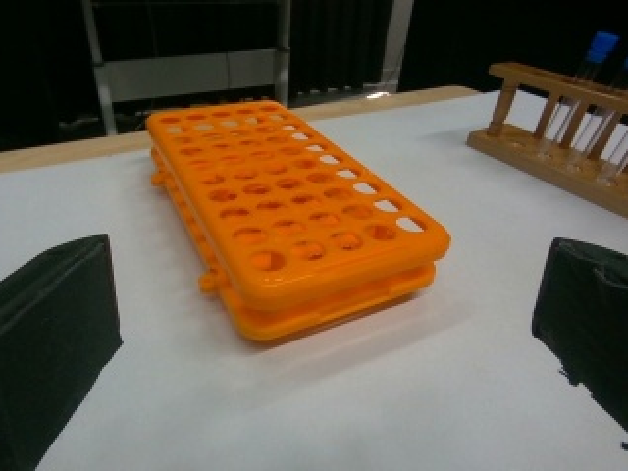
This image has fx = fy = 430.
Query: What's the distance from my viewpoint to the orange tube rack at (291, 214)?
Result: Depth: 10 in.
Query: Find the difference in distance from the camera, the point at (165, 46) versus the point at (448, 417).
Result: Roughly 67 in.
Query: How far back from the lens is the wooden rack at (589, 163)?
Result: 17 in, roughly.
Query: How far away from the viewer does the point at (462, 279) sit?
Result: The camera is 11 in from the point at (462, 279).
